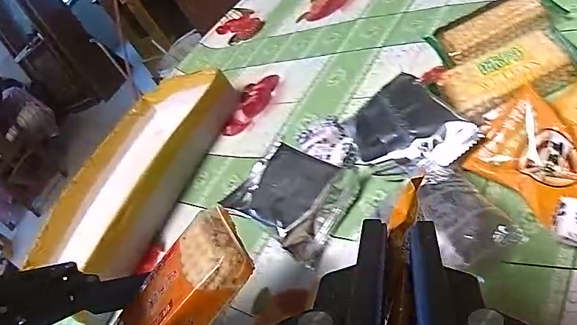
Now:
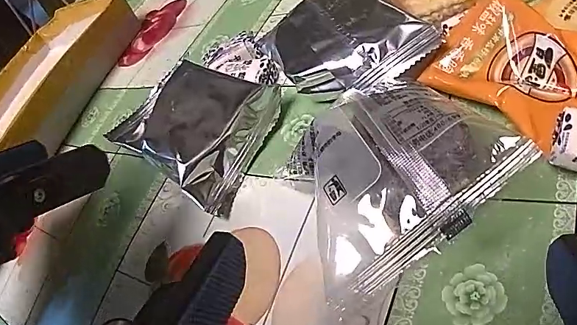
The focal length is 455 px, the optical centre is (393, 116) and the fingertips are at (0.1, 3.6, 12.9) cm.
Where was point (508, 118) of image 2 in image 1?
[525, 200]
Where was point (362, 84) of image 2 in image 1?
[418, 171]
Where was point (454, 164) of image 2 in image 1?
[473, 242]
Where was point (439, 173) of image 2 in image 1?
[459, 249]
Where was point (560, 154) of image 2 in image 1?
[555, 233]
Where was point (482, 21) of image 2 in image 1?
[511, 118]
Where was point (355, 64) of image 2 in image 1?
[413, 155]
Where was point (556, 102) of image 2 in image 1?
[563, 187]
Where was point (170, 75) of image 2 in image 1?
[269, 154]
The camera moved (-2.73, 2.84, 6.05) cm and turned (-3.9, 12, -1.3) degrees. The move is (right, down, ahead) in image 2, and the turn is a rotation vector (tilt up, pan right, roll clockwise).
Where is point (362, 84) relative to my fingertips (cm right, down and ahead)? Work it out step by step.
Match in image 1: (418, 171)
Lens distortion: small
With the camera's turn undone = (418, 171) rotated by (3.9, -12, 1.3) degrees = (321, 140)
Parallax in y = 140 - 84 = 56 px
Pixels from centre = 140 - 116 = 24 px
Depth = (focal length * move down - pixels from centre * move ahead) / parallax = (455 * 2.84 - 24 * 6.05) / 56 = (1292.2 - 145.2) / 56 = 1147 / 56 = 20.5 cm
Right of the camera = (x - centre x) * depth / focal length = (362 - 393) * 20.5 / 455 = -1.4 cm
Down from the camera = (y - centre y) * depth / focal length = (84 - 116) * 20.5 / 455 = -1.4 cm
From the fingertips = (right, down, depth) - fingertips = (-1.4, -1.4, 20.5) - (0.1, 3.6, 12.9) = (-1.5, -5.0, 7.6) cm
Between the fingers? no
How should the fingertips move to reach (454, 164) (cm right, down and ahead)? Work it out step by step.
Match in image 1: (473, 242)
Lens distortion: small
With the camera's turn undone = (473, 242) rotated by (3.9, -12, 1.3) degrees = (374, 208)
Parallax in x = 374 - 454 = -80 px
Pixels from centre = 374 - 393 = -19 px
Depth = (focal length * move right - pixels from centre * move ahead) / parallax = (455 * (-2.73) - (-19) * 6.05) / (-80) = (-1242.15 - (-114.95)) / (-80) = -1127.2 / (-80) = 14.1 cm
Right of the camera = (x - centre x) * depth / focal length = (454 - 393) * 14.1 / 455 = 1.9 cm
Down from the camera = (y - centre y) * depth / focal length = (164 - 116) * 14.1 / 455 = 1.5 cm
From the fingertips = (right, down, depth) - fingertips = (1.9, 1.5, 14.1) - (0.1, 3.6, 12.9) = (1.8, -2.1, 1.2) cm
Between the fingers? no
